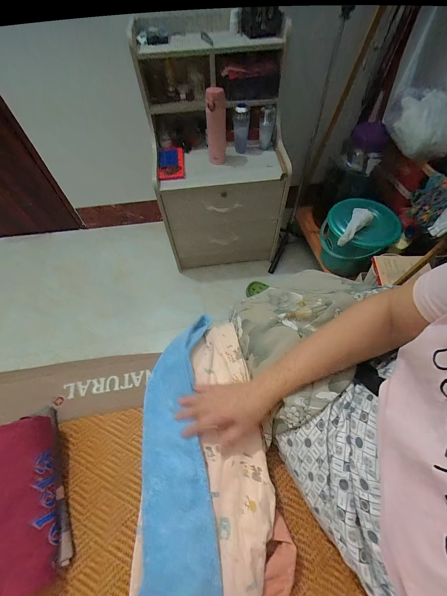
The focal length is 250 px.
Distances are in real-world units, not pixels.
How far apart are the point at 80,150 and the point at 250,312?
3.982ft

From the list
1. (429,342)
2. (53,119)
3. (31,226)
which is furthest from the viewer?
(31,226)

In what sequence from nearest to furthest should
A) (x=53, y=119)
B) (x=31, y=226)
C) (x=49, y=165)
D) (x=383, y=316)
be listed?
(x=383, y=316)
(x=53, y=119)
(x=49, y=165)
(x=31, y=226)

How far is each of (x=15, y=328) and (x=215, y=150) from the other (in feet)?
4.29

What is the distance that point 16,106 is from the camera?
3.337 feet

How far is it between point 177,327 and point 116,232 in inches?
27.34

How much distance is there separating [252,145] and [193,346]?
944 mm

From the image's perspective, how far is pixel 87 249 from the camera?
1.40 meters

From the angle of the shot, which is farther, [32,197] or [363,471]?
[32,197]

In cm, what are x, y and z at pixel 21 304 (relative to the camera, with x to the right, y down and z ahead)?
(-104.9, 3.2, 130.3)

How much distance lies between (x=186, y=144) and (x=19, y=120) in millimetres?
704

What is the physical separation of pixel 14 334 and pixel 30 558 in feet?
3.99

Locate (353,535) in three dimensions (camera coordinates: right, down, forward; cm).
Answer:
(15.4, 28.2, 29.8)

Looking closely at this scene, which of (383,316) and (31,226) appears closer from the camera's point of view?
(383,316)

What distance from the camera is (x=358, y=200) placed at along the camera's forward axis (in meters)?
1.01

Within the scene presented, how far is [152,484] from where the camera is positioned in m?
0.38

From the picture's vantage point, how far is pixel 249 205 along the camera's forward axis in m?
1.00

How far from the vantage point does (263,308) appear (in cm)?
52.5

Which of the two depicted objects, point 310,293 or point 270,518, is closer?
point 270,518

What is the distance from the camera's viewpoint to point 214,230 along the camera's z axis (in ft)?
3.64

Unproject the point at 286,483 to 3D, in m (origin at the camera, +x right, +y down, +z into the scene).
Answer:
(0.109, 0.320, 0.433)

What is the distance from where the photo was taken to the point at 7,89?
962 millimetres

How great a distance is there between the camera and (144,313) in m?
1.26
